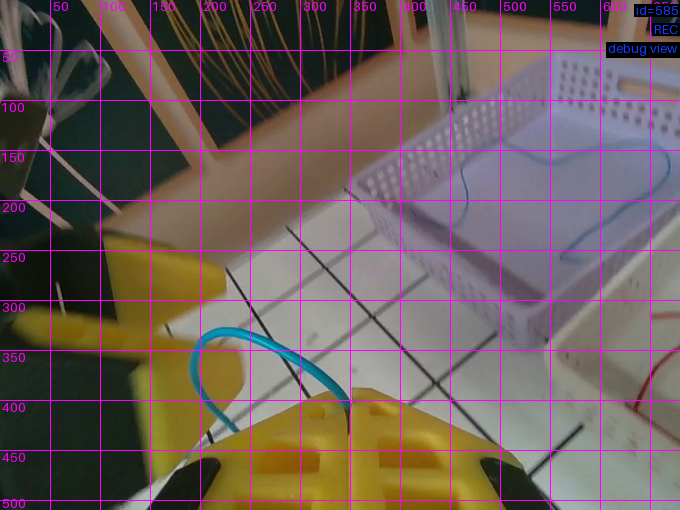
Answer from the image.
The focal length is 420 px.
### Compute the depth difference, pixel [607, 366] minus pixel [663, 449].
0.104 m

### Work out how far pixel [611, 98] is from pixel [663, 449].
0.423 m

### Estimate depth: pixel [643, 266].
0.313 m

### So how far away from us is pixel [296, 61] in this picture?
0.559 m

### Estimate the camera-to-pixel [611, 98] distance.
0.496 m

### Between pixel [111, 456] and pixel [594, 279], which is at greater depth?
pixel [594, 279]

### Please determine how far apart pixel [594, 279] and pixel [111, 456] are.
0.343 m

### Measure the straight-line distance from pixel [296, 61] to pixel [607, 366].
0.498 m

